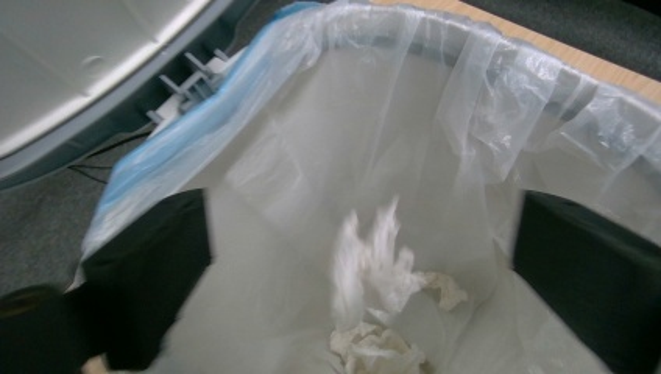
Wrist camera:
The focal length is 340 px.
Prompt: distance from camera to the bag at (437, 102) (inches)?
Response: 6.8 in.

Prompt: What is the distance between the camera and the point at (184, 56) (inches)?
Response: 5.6 in.

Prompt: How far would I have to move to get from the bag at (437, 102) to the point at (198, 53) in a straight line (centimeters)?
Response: 11.6 cm.

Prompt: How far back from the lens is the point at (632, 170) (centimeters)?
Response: 12.5 cm.

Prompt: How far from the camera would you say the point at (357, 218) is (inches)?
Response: 10.8 in.

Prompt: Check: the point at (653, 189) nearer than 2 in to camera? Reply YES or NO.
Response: NO.

